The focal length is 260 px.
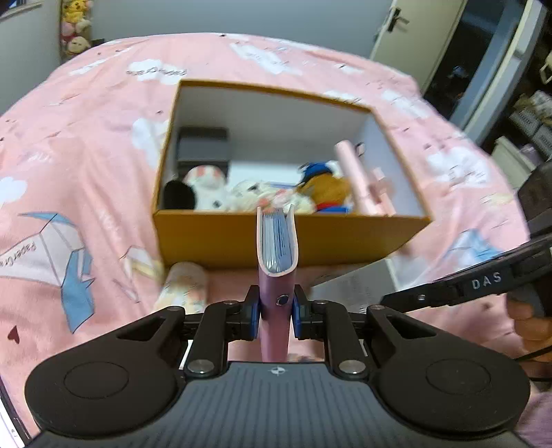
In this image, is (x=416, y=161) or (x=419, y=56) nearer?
(x=416, y=161)

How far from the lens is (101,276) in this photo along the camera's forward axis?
19.7 cm

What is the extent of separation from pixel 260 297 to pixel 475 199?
0.425m

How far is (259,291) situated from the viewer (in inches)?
4.83

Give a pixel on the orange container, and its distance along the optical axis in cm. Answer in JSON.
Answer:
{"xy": [345, 238], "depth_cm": 26.8}

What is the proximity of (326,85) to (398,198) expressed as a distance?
0.571 metres

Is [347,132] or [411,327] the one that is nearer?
[411,327]

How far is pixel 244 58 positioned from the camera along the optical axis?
628mm

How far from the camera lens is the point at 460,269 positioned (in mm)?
298

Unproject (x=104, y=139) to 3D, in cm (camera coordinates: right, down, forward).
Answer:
(-25.0, -13.3, 29.7)

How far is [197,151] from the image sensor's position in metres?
0.328

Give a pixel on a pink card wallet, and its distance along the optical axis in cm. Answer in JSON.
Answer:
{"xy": [276, 255], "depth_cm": 10.5}

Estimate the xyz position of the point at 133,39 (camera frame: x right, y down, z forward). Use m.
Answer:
(-0.623, -0.834, 0.754)

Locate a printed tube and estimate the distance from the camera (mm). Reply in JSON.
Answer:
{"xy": [183, 286], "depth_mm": 237}

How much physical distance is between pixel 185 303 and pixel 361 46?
7.779 ft

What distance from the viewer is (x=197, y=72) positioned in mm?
553

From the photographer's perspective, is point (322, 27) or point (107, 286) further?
point (322, 27)

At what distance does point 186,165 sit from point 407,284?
0.342 metres

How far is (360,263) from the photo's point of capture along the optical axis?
33.8 cm

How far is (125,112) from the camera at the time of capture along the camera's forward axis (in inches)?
13.12

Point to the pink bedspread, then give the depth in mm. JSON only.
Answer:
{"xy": [86, 138], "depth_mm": 284}
